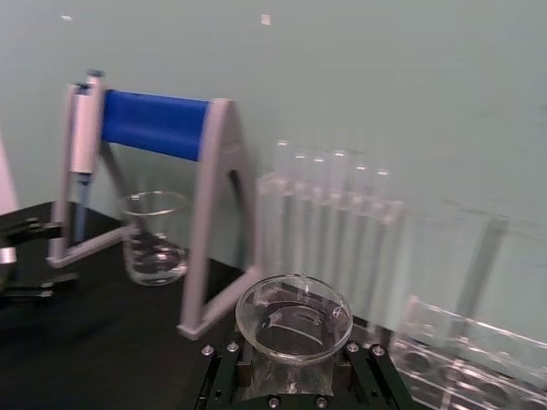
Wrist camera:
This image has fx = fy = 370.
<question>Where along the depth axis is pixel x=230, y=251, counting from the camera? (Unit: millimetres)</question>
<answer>Approximately 596 mm</answer>
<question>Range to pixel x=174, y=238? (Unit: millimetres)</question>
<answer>Approximately 545 mm</answer>
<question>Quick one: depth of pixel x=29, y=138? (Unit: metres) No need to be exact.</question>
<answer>Approximately 0.87 m</answer>
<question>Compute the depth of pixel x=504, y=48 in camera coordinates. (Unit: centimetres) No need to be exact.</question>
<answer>Approximately 32 cm</answer>
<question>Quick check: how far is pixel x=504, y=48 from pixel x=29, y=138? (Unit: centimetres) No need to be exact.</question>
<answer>Approximately 96 cm</answer>
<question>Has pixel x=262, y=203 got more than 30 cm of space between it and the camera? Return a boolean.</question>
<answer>True</answer>
